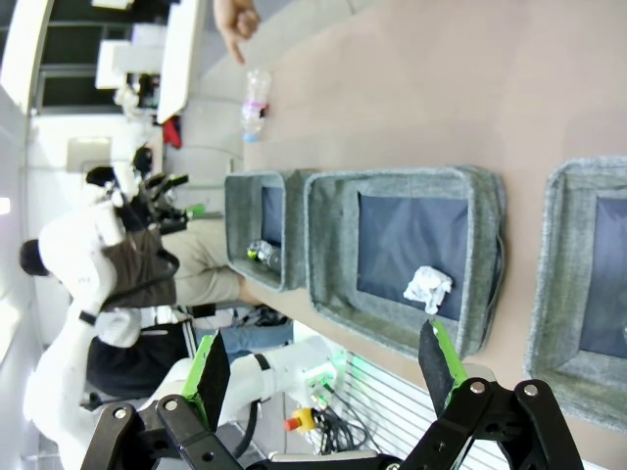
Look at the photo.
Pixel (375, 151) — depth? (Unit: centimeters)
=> 54 centimeters
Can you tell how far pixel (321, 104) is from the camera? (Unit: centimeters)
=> 64 centimeters
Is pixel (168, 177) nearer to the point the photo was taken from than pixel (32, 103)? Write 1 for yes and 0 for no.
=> 1
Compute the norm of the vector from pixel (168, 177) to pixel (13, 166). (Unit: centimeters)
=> 527 centimeters
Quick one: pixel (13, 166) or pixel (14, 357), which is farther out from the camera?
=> pixel (13, 166)
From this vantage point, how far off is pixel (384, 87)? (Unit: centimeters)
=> 50 centimeters
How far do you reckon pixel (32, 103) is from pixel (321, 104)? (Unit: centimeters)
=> 619 centimeters
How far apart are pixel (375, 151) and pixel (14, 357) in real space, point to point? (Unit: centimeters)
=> 471 centimeters
